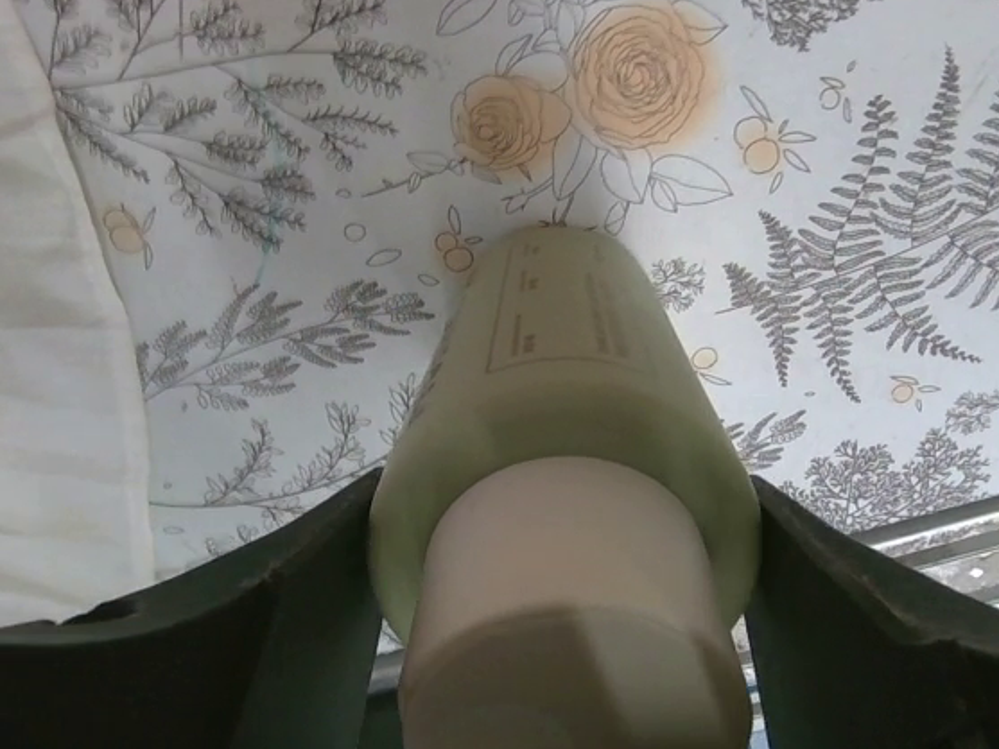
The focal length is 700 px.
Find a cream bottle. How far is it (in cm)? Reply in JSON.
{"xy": [567, 527], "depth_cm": 9.3}
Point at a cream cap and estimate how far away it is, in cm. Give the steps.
Pixel: (571, 688)
Edges: (409, 639), (730, 639)
Span in pixels = 730 - 409 = 321 px
Actual span: about 4.1 cm
Distance = focal length * actual span / span in pixels = 700 * 4.1 / 321 = 8.9 cm
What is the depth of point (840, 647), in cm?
8.8
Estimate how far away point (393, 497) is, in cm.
11.2
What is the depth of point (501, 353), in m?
0.121
